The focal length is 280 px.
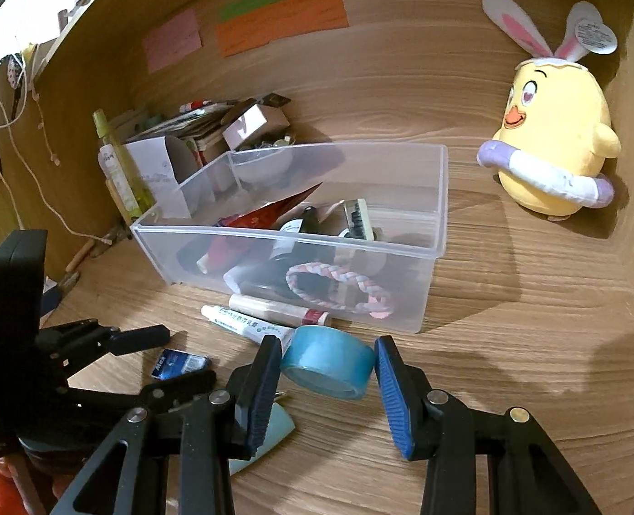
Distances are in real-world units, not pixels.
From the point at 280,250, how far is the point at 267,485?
0.449 ft

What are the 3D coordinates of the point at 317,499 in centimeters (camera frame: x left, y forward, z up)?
(0.1, 10.3, -12.3)

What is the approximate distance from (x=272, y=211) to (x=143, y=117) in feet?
1.444

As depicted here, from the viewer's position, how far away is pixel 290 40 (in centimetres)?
31.1

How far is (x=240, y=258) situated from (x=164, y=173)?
0.257 metres

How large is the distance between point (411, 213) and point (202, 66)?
1.362ft

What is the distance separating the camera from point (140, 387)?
17.5 centimetres

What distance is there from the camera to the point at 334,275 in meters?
0.164

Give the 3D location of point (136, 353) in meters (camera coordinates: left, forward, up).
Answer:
(0.163, 0.203, -0.083)

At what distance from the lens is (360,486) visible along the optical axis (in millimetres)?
105

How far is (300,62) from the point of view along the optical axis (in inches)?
13.11

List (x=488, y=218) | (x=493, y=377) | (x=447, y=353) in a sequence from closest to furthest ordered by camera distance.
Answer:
(x=493, y=377) < (x=447, y=353) < (x=488, y=218)

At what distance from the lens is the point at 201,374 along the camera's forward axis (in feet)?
0.525

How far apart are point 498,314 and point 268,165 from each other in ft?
0.917

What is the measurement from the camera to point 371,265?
14.6 centimetres

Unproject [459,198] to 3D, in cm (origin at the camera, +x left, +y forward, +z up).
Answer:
(-16.1, 28.6, 6.9)

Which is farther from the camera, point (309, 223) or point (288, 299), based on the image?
point (309, 223)

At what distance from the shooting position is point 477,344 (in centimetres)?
15.4

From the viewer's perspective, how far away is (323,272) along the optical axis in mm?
165

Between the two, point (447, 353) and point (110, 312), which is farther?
point (110, 312)

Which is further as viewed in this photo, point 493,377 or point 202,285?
point 202,285

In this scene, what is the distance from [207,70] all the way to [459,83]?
0.388 meters

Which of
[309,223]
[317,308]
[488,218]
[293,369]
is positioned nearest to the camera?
[293,369]
